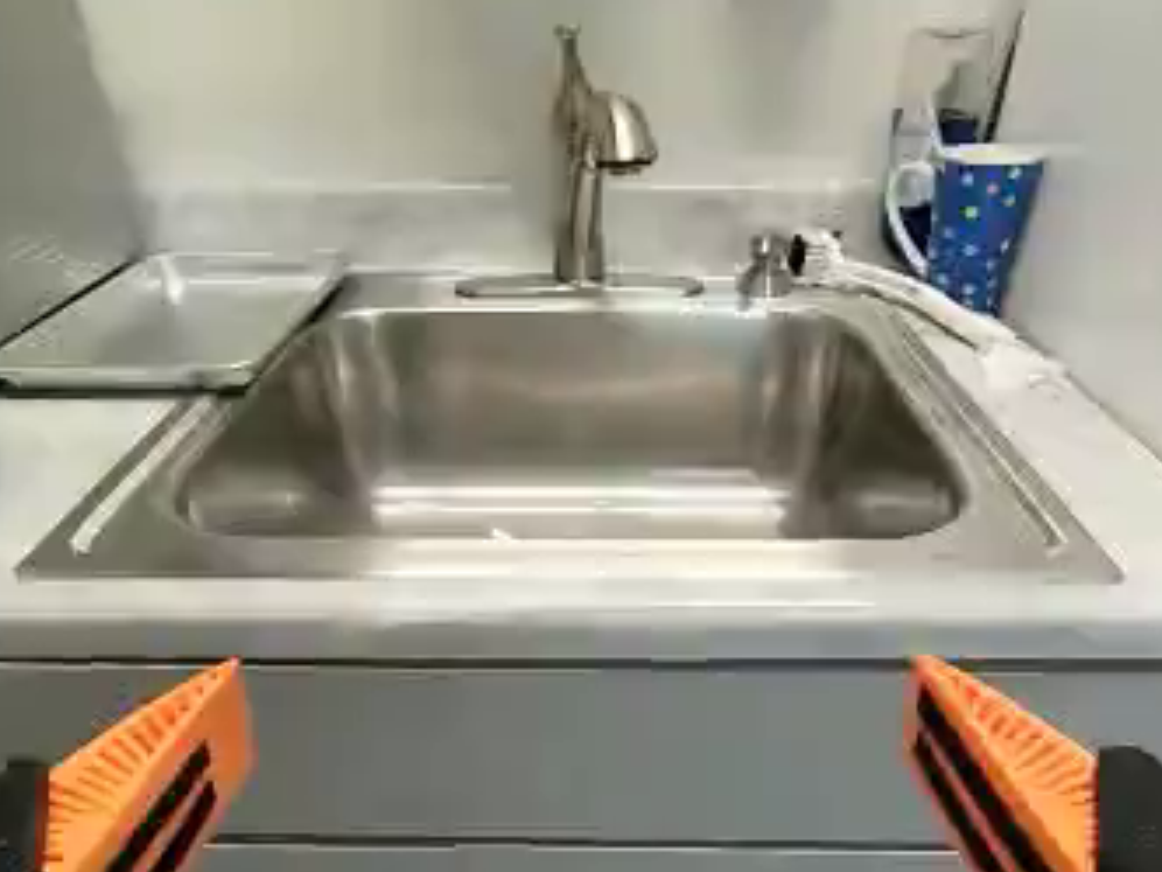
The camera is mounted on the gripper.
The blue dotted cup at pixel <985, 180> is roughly 3.0in across.
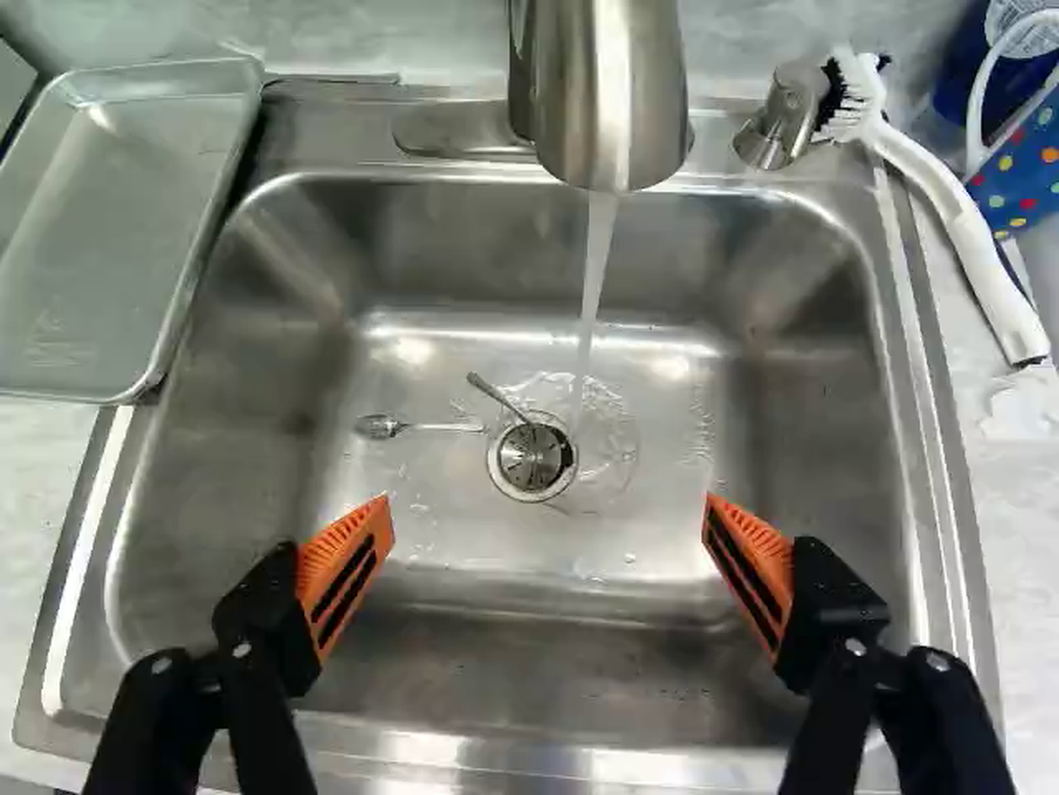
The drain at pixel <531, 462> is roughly 4.3in across.
